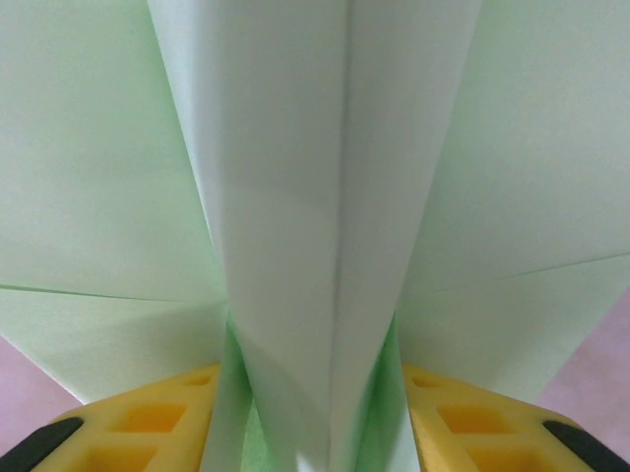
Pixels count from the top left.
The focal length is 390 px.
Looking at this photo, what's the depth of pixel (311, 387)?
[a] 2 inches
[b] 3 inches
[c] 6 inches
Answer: b
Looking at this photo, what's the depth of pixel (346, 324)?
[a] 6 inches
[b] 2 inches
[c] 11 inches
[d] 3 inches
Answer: d
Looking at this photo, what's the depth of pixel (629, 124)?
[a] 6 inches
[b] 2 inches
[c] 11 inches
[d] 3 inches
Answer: d
